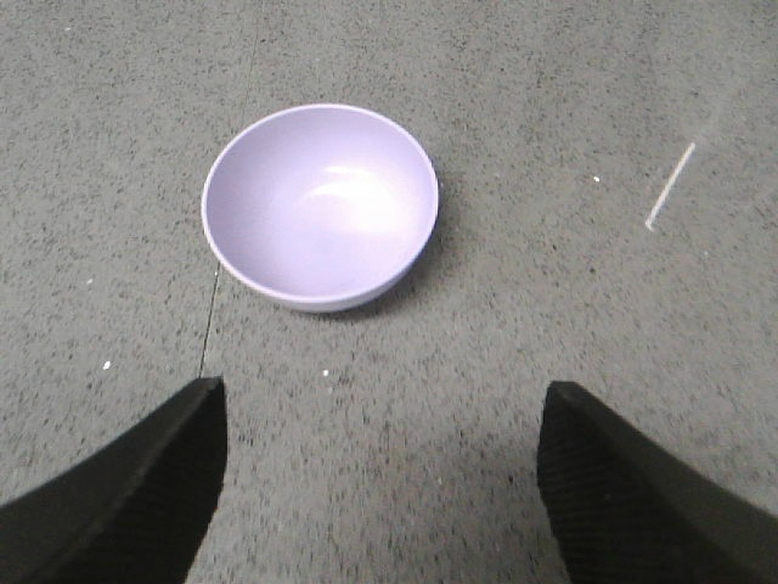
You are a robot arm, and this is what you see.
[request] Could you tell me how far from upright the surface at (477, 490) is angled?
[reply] roughly 90°
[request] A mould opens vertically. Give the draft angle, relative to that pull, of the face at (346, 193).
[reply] roughly 65°
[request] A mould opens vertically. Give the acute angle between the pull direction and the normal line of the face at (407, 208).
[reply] roughly 60°
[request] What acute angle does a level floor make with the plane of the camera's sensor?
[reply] roughly 27°
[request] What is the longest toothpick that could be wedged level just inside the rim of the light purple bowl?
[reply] roughly 0.126 metres
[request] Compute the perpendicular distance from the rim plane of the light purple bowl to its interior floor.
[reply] roughly 0.048 metres
